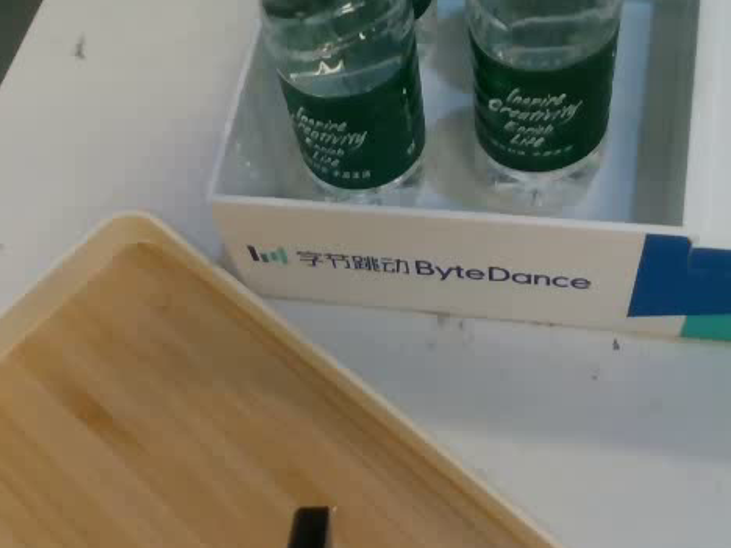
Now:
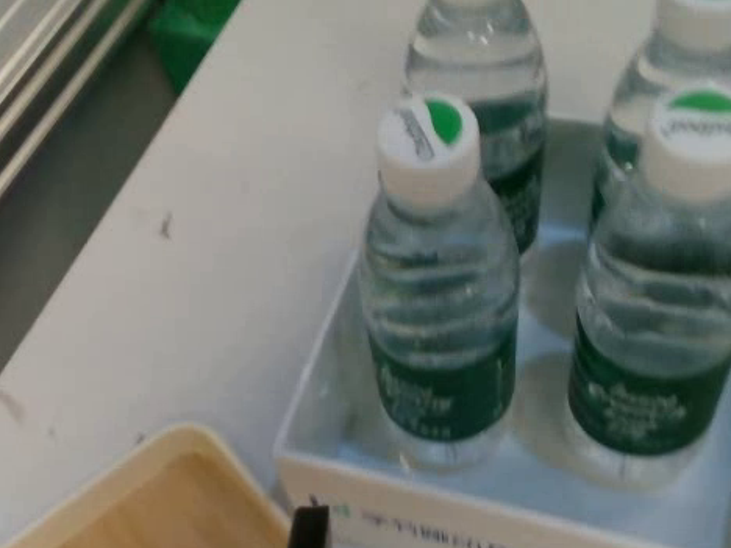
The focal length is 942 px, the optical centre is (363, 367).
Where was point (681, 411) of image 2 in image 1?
[572, 108]
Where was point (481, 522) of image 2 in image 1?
[404, 233]
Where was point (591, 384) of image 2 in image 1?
[490, 102]
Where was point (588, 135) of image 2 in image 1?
out of view
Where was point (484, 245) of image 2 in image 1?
out of view
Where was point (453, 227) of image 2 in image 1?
out of view
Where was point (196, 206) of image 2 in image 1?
[106, 25]
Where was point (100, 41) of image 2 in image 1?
out of view
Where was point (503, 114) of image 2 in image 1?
out of view
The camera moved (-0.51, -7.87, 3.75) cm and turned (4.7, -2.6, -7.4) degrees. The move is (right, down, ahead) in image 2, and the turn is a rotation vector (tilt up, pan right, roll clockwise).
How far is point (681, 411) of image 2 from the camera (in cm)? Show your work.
In image 1: (572, 108)
Lens distortion: small
With the camera's turn undone = (572, 108) rotated by (-4.7, 2.6, 7.4) degrees = (640, 218)
Parallax in y = 218 - 411 = -193 px
Pixels from centre = 218 - 367 = -149 px
Depth = (focal length * move down - pixels from centre * move ahead) / parallax = (942 * (-7.87) - (-149) * 3.75) / (-193) = (-7413.54 - (-558.75)) / (-193) = -6854.79 / (-193) = 35.5 cm
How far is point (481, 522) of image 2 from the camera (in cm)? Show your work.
In image 1: (404, 233)
Lens distortion: small
With the camera's turn undone = (404, 233) rotated by (-4.7, 2.6, 7.4) degrees = (458, 320)
Parallax in y = 320 - 522 = -202 px
Pixels from centre = 320 - 367 = -47 px
Depth = (focal length * move down - pixels from centre * move ahead) / parallax = (942 * (-7.87) - (-47) * 3.75) / (-202) = (-7413.54 - (-176.25)) / (-202) = -7237.29 / (-202) = 35.8 cm
